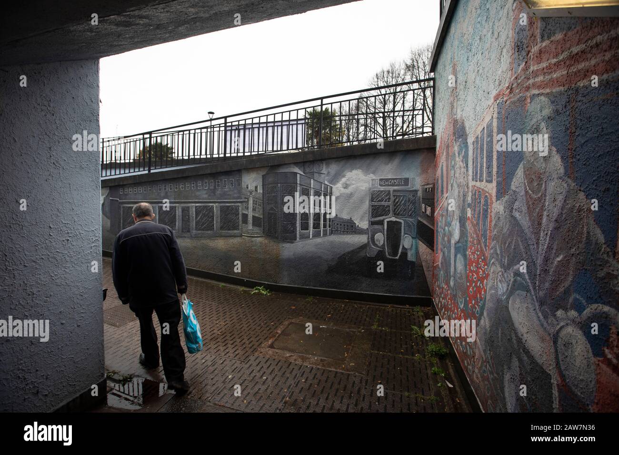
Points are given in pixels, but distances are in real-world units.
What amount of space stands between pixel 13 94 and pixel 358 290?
591 cm

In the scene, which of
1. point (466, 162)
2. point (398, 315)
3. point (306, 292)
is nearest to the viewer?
point (466, 162)

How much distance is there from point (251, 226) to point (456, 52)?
5360 mm

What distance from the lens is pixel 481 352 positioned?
2.83 m

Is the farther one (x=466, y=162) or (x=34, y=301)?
(x=466, y=162)

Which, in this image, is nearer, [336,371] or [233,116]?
[336,371]

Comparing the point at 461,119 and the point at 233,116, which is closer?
the point at 461,119

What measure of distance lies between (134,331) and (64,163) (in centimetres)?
308

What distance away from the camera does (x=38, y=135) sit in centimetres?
260

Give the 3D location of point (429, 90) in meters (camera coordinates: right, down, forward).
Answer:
(2.73, -3.12, 6.86)

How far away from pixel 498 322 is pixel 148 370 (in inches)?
150

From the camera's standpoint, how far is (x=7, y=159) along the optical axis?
238cm

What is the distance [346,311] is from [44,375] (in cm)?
448

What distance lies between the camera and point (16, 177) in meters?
2.43

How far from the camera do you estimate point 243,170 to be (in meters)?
7.55

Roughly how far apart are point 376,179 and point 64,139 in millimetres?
5135

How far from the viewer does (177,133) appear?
31.2 feet

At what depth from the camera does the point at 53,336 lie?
2.69 m

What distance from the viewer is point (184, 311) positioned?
329 centimetres

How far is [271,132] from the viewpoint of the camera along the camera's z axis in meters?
8.13

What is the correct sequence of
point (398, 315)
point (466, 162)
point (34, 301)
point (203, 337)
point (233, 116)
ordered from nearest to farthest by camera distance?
point (34, 301)
point (466, 162)
point (203, 337)
point (398, 315)
point (233, 116)

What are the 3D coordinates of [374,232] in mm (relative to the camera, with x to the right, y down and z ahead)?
(1383, 106, 6434)
